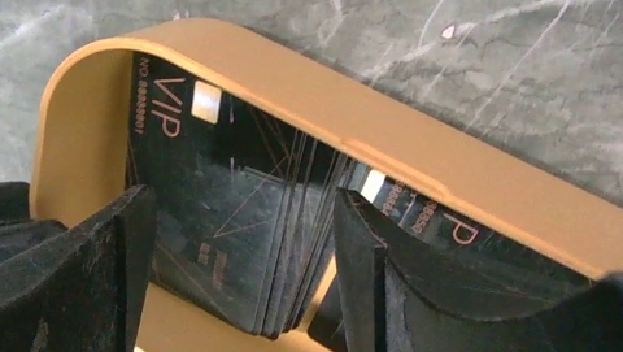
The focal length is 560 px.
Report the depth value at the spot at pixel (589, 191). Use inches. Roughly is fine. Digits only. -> 6
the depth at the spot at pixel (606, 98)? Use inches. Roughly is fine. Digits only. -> 6
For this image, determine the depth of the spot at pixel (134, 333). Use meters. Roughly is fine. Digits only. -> 0.13
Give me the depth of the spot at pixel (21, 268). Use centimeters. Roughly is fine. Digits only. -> 9
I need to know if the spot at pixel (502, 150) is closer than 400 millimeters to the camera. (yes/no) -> Yes
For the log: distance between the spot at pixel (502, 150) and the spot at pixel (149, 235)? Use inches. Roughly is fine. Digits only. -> 4
